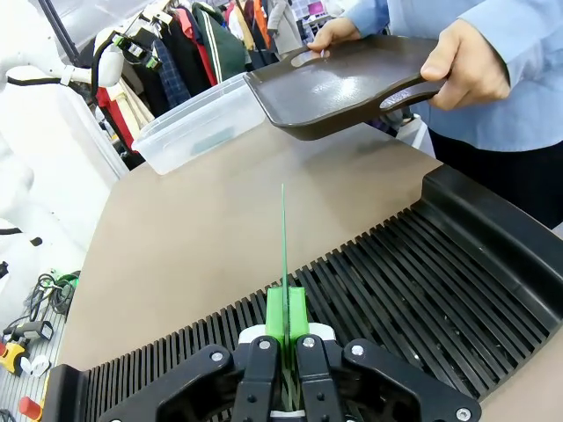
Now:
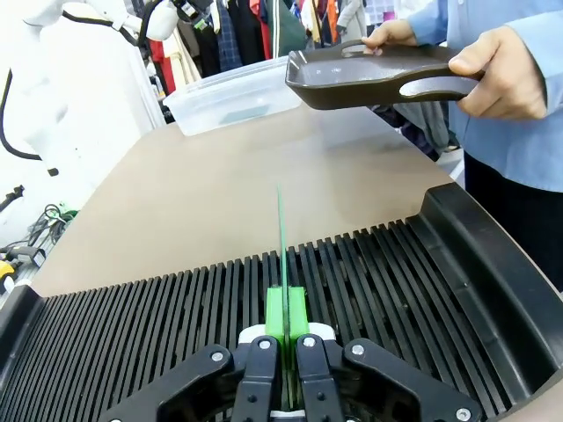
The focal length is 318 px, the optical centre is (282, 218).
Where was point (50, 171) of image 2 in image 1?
[33, 242]
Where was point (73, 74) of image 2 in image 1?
[25, 138]
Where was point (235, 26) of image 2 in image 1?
[173, 54]
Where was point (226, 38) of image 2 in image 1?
[167, 68]
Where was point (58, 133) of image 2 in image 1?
[32, 201]
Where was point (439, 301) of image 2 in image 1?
[463, 268]
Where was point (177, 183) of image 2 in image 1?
[172, 224]
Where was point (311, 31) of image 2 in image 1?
[243, 40]
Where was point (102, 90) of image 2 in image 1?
[57, 148]
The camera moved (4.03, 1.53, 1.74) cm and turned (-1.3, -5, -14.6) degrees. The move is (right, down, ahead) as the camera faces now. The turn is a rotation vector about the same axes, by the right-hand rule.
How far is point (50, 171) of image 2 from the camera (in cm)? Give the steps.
In image 1: (33, 242)
Lens distortion: too large to triangulate
Depth ≈ 75.4 cm
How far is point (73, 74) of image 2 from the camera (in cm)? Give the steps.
In image 1: (25, 138)
Lens distortion: too large to triangulate
Depth ≈ 148.4 cm
